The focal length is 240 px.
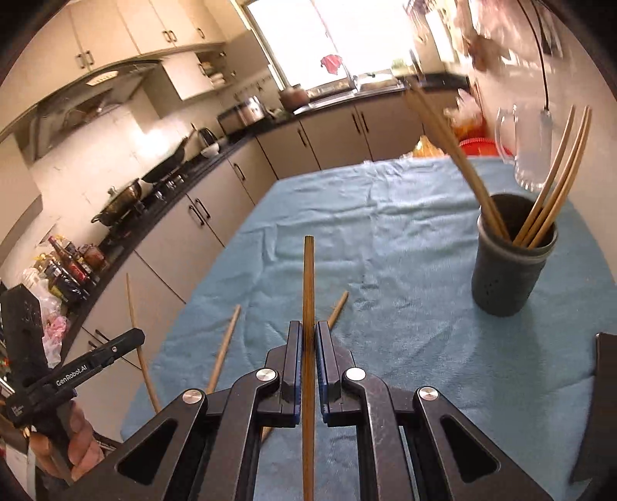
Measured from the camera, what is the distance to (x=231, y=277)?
0.394m

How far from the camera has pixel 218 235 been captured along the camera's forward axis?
120.6cm

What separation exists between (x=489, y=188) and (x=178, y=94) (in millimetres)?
1726

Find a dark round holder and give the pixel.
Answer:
(509, 266)

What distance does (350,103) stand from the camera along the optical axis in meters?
1.111

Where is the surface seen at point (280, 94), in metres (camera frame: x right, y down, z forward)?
(-0.180, -1.320, 1.465)

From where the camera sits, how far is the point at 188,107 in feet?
4.847

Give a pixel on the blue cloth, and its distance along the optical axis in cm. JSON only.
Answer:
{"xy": [405, 239], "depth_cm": 30.4}

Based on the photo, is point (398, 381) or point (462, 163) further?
point (398, 381)

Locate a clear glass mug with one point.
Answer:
[528,150]

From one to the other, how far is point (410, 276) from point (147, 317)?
98.6 cm

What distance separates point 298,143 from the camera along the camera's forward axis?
1417 millimetres

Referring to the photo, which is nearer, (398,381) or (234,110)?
(398,381)

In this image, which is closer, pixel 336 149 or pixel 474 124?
pixel 474 124

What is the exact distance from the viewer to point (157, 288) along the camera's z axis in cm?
87.8

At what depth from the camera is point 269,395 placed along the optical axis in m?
0.070

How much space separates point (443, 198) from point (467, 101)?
0.894m

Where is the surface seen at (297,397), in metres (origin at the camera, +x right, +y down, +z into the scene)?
(-0.002, 0.042, 0.069)

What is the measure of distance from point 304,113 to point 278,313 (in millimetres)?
1387

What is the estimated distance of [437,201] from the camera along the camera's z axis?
331 millimetres
